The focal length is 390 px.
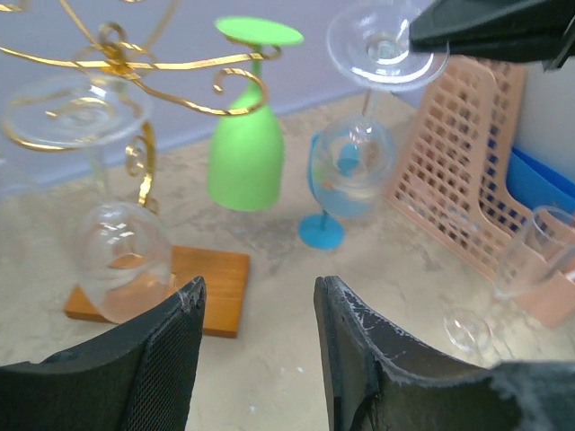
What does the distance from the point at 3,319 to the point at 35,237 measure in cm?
13.2

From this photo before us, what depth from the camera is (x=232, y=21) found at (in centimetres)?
33.7

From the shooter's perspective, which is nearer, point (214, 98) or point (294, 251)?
point (294, 251)

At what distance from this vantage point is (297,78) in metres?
0.85

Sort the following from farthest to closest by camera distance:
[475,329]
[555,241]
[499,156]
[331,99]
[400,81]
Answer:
[331,99]
[499,156]
[475,329]
[555,241]
[400,81]

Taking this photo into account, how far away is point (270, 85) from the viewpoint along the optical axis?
82.2cm

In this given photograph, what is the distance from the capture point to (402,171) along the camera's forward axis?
2.094 feet

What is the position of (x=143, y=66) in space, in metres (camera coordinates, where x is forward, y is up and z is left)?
(0.295, 0.114, 0.110)

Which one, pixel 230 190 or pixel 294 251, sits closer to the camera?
pixel 230 190

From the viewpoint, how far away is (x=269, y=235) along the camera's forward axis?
60.5 cm

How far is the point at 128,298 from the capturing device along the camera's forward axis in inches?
11.12

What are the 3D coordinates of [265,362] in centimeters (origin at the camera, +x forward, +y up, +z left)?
(46.4, -17.7, 2.7)

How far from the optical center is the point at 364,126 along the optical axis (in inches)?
11.38

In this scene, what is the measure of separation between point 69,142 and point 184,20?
20.74 inches

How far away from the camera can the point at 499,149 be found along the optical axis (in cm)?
56.7

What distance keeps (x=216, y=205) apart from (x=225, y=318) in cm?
22.2

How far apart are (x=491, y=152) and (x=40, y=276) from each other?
2.180 feet
